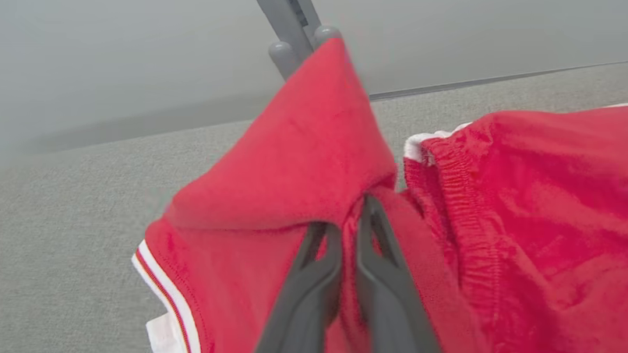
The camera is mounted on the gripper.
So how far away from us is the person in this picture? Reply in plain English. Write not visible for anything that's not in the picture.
not visible

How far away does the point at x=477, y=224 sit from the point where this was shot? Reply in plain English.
The point at x=477, y=224 appears at a camera distance of 186 mm.

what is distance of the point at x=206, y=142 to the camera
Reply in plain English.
The point at x=206, y=142 sits 360 mm from the camera.

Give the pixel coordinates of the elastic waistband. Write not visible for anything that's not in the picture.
x=475, y=239

